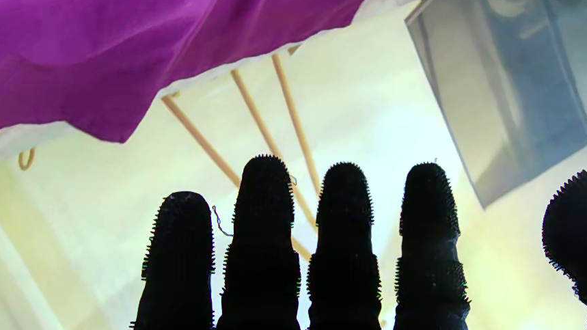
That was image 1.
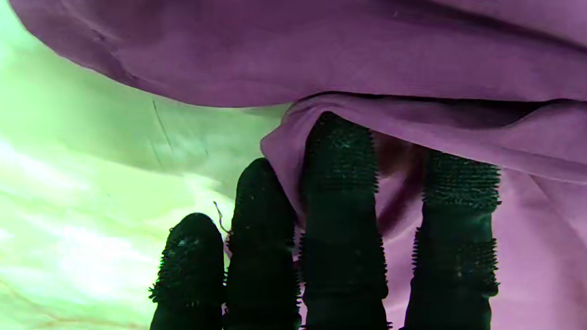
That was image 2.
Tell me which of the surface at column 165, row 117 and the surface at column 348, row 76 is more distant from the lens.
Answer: the surface at column 165, row 117
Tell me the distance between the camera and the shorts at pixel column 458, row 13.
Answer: 0.079 metres
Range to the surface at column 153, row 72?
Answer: 0.098 metres
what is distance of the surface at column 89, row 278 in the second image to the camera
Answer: 0.237 metres
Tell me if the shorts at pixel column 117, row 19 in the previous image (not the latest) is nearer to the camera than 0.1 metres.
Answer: no
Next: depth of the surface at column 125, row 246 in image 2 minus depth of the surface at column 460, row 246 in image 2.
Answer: 0.108 metres
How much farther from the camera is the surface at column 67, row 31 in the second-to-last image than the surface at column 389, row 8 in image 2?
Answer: 0.156 metres
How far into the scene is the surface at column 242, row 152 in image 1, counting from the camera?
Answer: 0.549 metres
